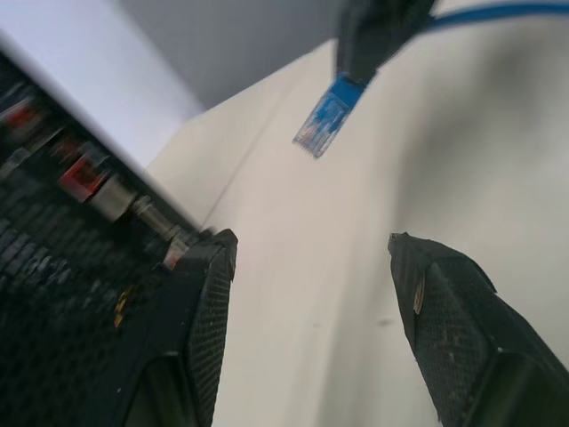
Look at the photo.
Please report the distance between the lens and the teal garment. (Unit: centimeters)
I can't find the teal garment in this picture.
